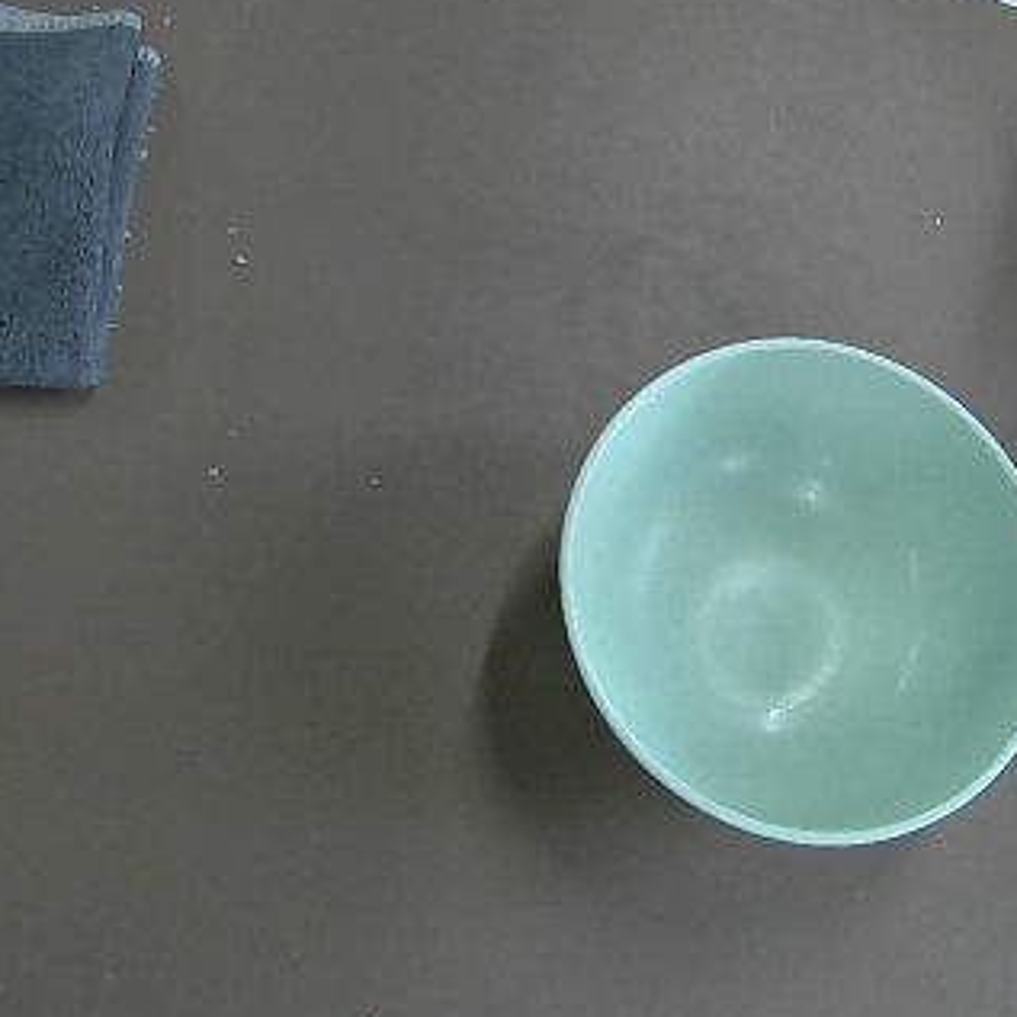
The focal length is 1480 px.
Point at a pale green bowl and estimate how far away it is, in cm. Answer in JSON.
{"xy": [813, 579], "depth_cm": 43.4}
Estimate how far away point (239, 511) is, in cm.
42.8
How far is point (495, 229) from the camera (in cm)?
47.1
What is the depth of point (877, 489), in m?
0.428
